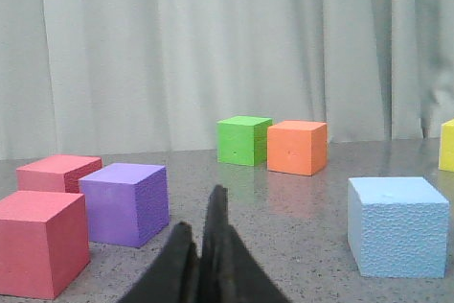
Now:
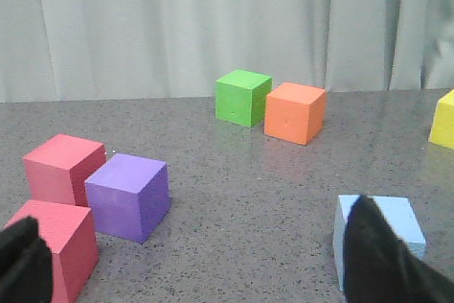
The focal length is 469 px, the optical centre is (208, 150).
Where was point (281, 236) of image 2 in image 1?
[291, 237]
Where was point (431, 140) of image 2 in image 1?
[441, 167]
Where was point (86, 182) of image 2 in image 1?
[80, 181]
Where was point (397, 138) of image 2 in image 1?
[405, 168]
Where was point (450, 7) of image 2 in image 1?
[440, 57]
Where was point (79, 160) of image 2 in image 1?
[75, 168]
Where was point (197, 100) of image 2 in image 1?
[199, 151]
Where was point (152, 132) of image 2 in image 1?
hidden
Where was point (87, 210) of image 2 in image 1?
[79, 195]
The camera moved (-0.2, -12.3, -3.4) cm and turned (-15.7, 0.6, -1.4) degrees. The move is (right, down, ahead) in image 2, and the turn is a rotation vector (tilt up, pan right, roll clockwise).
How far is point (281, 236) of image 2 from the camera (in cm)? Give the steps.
Same point in image 1: (291, 237)
Lens distortion: small
Without the rotation = (291, 237) rotated by (15.7, -0.6, 1.4) degrees = (284, 109)
Parallax in y = 109 - 236 = -127 px
Pixels from centre = 109 - 150 = -41 px
Depth = (focal length * move down - pixels from centre * move ahead) / parallax = (469 * (-12.3) - (-41) * (-3.4)) / (-127) = (-5768.7 - 139.4) / (-127) = -5908.1 / (-127) = 46.5 cm
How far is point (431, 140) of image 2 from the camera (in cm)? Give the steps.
Same point in image 1: (441, 167)
Lens distortion: small
Without the rotation = (441, 167) rotated by (15.7, -0.6, 1.4) degrees = (442, 42)
Parallax in y = 42 - 140 = -98 px
Pixels from centre = 42 - 150 = -108 px
Depth = (focal length * move down - pixels from centre * move ahead) / parallax = (469 * (-12.3) - (-108) * (-3.4)) / (-98) = (-5768.7 - 367.2) / (-98) = -6135.9 / (-98) = 62.6 cm
